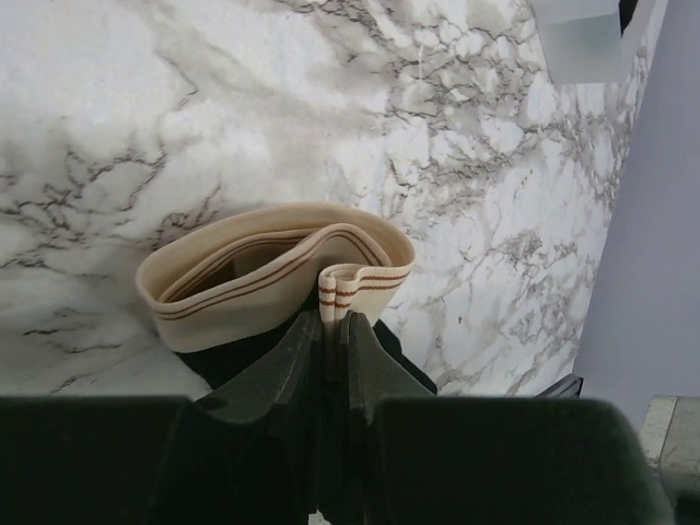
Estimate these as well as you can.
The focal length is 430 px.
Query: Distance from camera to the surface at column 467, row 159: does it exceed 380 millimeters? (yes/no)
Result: No
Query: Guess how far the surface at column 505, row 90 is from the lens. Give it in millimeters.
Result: 321 millimeters
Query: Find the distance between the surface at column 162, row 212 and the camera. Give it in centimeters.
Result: 15.4 centimeters
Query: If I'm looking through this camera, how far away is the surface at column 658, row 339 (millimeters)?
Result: 659 millimeters
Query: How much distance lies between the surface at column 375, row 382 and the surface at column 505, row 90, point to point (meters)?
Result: 0.305 meters
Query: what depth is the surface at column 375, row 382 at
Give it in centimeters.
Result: 8.4 centimeters
